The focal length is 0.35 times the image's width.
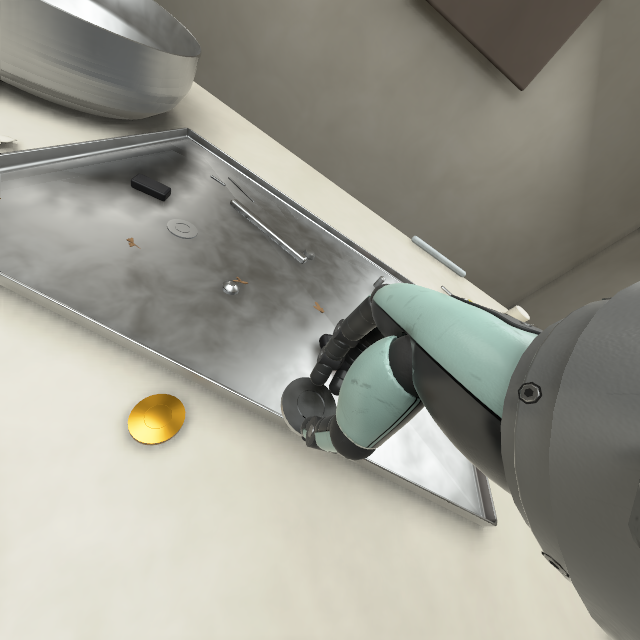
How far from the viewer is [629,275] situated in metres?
1.710

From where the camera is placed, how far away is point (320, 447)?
0.132 m

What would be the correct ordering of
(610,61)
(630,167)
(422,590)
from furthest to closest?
(630,167) → (610,61) → (422,590)

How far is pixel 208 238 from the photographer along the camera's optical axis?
1.654 ft

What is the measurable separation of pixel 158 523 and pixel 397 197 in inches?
91.40

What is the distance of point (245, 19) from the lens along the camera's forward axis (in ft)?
5.283

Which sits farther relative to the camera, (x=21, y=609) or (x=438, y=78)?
(x=438, y=78)

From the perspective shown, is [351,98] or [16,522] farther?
[351,98]

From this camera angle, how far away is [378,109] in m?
1.738

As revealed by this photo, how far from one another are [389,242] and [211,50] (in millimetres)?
2020

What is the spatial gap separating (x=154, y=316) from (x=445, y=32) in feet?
7.241

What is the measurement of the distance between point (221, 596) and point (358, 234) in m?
0.902

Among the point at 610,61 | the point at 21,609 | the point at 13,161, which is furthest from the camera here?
the point at 610,61

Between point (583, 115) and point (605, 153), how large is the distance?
300mm

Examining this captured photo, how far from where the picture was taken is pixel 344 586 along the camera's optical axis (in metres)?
0.291

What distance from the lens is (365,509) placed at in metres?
0.353

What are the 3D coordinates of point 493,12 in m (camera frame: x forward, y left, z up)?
(1.299, -0.899, 1.593)

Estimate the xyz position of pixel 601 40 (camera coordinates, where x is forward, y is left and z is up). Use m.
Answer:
(1.343, -1.507, 1.497)

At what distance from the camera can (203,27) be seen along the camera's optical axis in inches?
66.20

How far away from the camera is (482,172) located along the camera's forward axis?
5.988 feet

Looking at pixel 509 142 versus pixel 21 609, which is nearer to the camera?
pixel 21 609

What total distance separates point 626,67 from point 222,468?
262.1 centimetres

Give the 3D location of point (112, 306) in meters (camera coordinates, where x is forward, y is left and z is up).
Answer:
(0.339, 0.280, 0.018)
